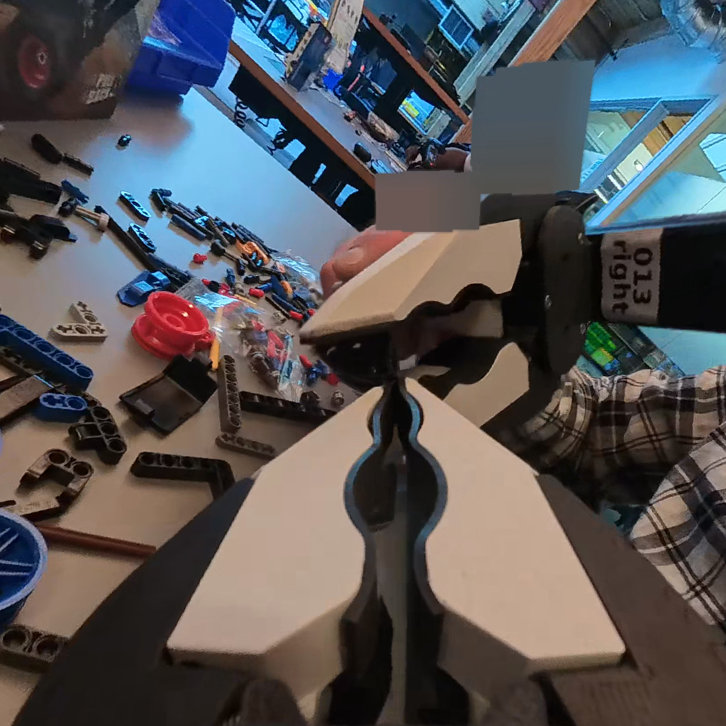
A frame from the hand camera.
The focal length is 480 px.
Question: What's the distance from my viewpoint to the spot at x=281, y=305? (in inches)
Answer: roughly 15.0 in

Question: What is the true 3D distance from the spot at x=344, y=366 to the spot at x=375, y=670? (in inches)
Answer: roughly 5.3 in

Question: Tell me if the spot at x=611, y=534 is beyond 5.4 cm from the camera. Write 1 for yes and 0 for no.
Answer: 1

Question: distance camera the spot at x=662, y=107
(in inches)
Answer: roughly 181.5 in

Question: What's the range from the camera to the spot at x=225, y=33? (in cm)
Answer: roughly 60.0 cm

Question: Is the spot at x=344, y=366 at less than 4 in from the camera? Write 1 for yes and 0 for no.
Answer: 0

